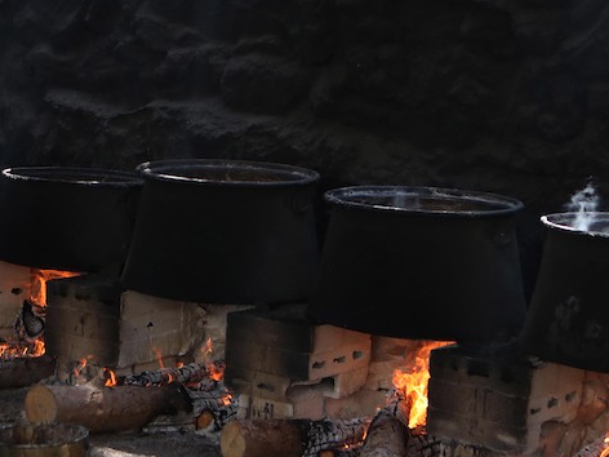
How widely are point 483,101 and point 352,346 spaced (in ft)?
4.12

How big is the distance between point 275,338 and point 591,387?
1.22 metres

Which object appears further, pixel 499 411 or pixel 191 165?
pixel 191 165

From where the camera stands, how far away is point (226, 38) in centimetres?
698

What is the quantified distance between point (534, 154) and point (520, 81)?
31cm

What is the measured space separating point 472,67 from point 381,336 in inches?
55.8

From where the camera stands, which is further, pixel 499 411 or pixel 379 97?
pixel 379 97

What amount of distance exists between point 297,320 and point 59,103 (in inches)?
103

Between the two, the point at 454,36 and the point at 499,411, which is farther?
the point at 454,36

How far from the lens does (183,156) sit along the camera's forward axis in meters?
7.10

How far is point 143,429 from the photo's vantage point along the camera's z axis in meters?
5.87

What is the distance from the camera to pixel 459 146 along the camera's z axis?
6270 millimetres

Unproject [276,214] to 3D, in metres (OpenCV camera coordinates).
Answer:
(-0.12, -0.06, 5.79)

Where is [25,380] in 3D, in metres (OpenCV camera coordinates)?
(-1.29, 0.70, 6.39)

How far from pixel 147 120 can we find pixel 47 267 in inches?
44.9

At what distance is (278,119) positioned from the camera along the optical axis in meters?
6.81

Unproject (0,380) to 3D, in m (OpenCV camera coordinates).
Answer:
(-1.38, 0.69, 6.29)

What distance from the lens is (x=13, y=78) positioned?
25.9ft

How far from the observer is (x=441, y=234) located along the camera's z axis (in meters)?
5.25

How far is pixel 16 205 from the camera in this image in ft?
21.2

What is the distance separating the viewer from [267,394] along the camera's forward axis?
5.70 m
